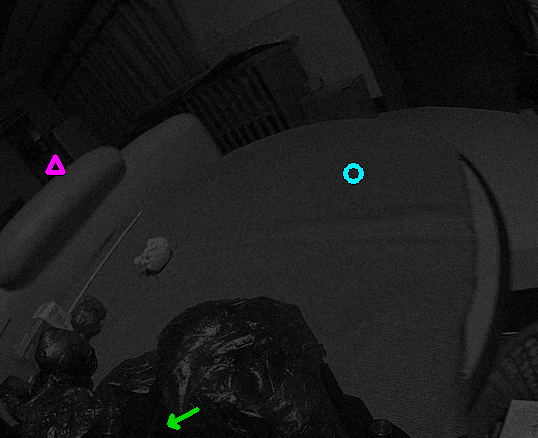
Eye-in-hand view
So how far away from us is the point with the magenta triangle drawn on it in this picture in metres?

Measured from the camera, the point with the magenta triangle drawn on it is 3.84 metres away.

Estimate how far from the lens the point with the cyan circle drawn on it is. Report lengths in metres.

Relative to the camera, the point with the cyan circle drawn on it sits at a depth of 0.42 metres.

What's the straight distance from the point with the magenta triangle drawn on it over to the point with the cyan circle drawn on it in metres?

The 3D distance between the point with the magenta triangle drawn on it and the point with the cyan circle drawn on it comes to 4.86 metres.

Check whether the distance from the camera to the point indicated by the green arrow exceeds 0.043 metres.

Yes.

